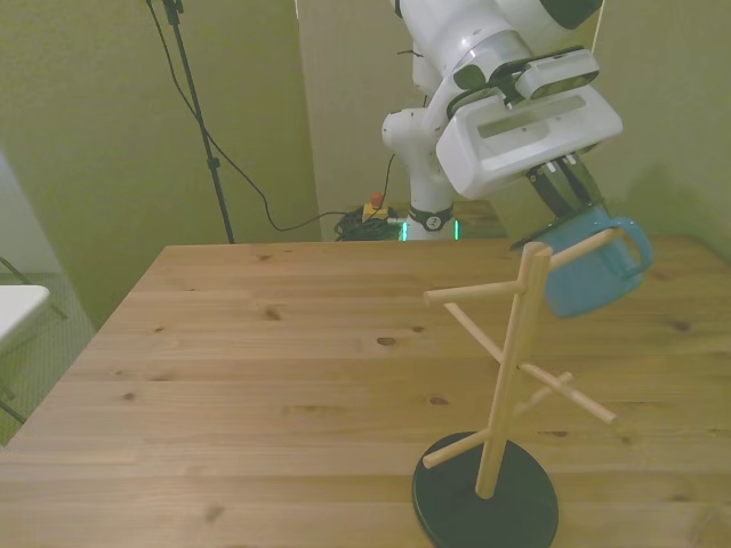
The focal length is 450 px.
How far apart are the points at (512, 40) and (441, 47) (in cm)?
6.9
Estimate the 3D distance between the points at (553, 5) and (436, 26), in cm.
12.5
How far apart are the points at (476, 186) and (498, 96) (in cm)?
9.3
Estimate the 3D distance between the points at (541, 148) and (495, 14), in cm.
14.5
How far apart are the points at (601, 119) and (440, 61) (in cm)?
17.2
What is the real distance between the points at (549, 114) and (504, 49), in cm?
7.6
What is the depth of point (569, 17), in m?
0.475
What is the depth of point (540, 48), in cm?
50.4
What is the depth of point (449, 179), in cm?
42.3
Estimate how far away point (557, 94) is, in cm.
45.8
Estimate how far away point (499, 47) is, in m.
0.425
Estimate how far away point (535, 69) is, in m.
0.435
